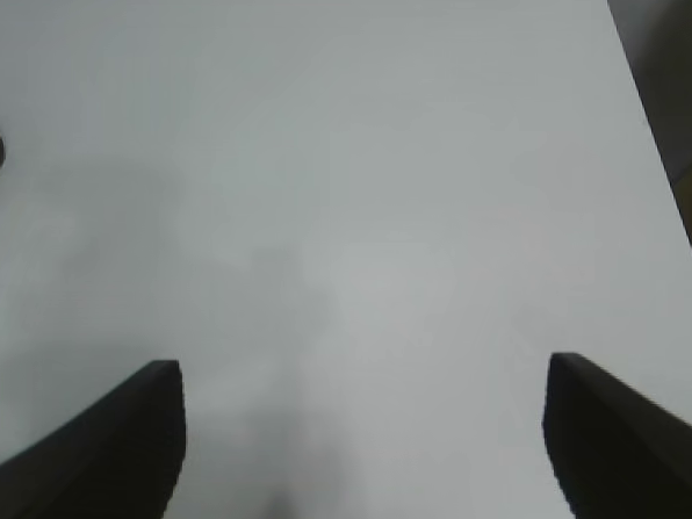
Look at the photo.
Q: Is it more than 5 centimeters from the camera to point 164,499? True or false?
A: True.
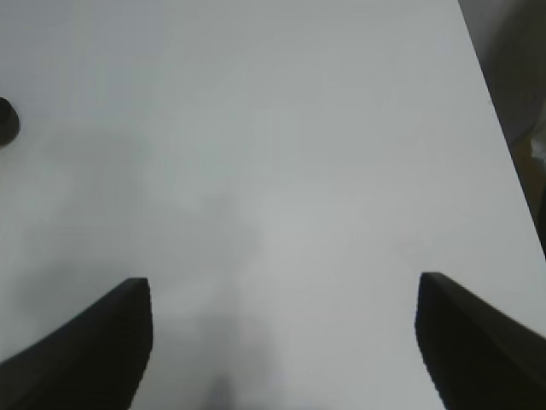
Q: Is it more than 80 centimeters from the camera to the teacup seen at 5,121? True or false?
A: False.
